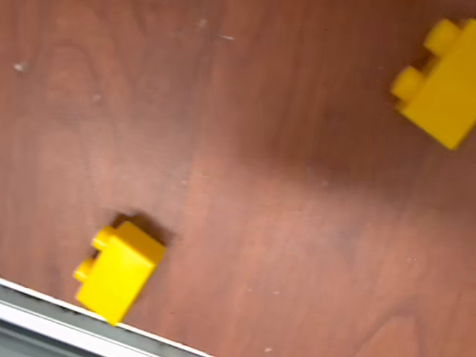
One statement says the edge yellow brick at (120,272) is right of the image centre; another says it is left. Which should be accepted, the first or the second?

the second

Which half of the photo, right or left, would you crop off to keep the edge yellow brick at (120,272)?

right

